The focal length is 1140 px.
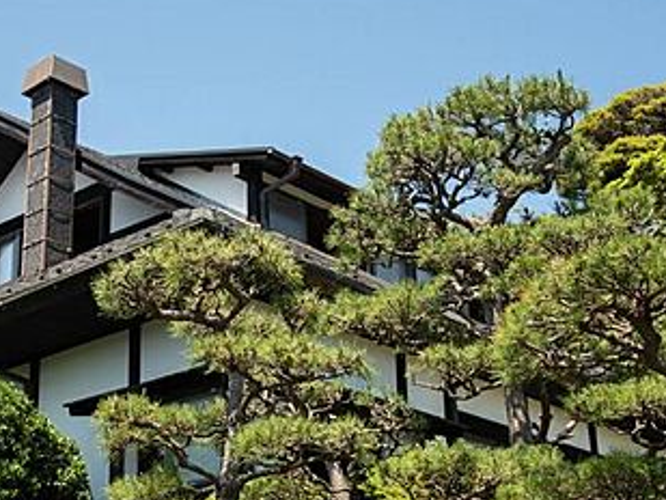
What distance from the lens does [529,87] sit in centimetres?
953

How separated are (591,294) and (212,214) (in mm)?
4822

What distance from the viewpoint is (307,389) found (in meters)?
8.34

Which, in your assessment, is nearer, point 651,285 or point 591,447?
point 651,285

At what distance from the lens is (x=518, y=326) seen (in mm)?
6375

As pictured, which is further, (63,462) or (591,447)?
(591,447)

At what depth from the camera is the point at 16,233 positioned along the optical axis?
1479 centimetres

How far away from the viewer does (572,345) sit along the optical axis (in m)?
6.55

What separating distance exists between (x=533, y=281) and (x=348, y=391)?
106 inches

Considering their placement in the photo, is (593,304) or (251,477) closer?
(593,304)

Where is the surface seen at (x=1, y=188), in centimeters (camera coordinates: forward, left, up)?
(1526, 451, 84)

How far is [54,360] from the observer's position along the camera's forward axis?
12.1 m

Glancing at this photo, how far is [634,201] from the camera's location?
899 centimetres

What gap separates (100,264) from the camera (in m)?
9.91

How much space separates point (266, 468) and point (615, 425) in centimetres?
252

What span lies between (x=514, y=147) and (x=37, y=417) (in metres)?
4.95

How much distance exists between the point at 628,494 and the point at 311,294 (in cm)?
285

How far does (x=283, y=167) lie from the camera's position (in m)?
13.4

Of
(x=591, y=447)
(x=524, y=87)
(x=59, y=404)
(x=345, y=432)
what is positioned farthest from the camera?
(x=591, y=447)

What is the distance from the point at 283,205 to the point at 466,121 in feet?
15.0

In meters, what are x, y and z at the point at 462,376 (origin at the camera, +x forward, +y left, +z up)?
(8.90, -0.99, -0.98)

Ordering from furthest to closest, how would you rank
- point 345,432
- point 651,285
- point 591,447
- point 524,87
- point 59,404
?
point 591,447, point 59,404, point 524,87, point 345,432, point 651,285

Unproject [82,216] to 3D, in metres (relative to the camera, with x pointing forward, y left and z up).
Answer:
(14.36, 3.18, 0.43)
